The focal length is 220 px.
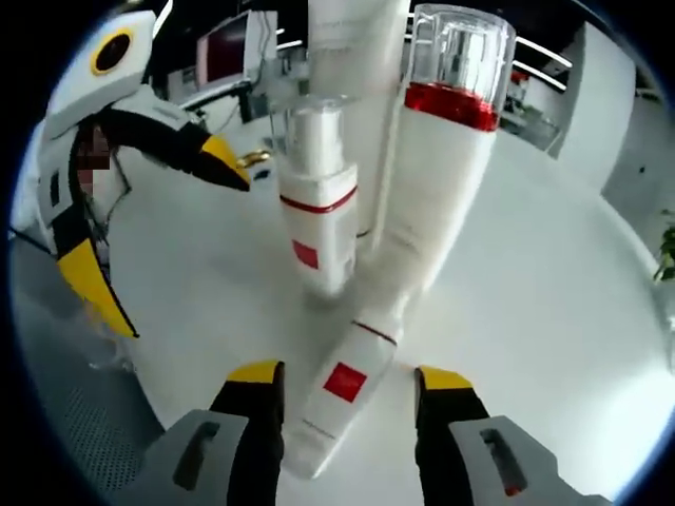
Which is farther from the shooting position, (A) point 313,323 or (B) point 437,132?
(A) point 313,323

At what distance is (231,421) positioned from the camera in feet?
0.179

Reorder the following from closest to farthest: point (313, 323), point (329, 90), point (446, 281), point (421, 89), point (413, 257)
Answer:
1. point (421, 89)
2. point (329, 90)
3. point (413, 257)
4. point (313, 323)
5. point (446, 281)

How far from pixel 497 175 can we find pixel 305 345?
0.386m

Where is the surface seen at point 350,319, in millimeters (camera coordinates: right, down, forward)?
(-1, 36, 140)

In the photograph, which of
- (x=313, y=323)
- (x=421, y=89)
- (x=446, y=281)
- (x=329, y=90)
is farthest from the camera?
(x=446, y=281)

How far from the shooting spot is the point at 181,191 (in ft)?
0.826

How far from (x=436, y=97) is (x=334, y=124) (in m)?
0.040

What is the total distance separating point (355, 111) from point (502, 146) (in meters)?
0.616

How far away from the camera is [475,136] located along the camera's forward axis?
0.200ft

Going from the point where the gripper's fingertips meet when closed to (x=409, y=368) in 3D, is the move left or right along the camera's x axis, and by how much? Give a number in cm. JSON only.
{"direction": "right", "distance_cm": 2.3}

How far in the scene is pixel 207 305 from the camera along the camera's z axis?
0.141 meters

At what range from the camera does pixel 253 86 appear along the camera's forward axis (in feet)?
1.571

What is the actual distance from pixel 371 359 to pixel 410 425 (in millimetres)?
51

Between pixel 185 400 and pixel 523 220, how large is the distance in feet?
1.258

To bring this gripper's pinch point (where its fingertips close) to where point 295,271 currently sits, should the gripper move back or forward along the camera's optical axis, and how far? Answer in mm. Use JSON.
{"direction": "forward", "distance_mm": 36}

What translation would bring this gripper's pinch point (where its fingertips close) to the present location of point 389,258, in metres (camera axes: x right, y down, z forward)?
(0.011, -0.058, 0.004)

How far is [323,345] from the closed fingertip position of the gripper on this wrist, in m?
0.029

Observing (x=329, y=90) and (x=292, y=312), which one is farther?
(x=292, y=312)

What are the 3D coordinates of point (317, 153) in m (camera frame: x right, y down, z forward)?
(-0.011, -0.038, 0.069)

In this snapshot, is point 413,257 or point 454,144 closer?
point 454,144

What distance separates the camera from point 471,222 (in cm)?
21.0

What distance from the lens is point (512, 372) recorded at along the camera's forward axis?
0.367 ft

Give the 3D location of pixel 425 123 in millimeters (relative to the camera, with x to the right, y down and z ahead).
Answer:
(28, -52, 69)

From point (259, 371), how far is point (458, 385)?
8.8 cm

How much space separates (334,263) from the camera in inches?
4.29

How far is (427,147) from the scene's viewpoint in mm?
74
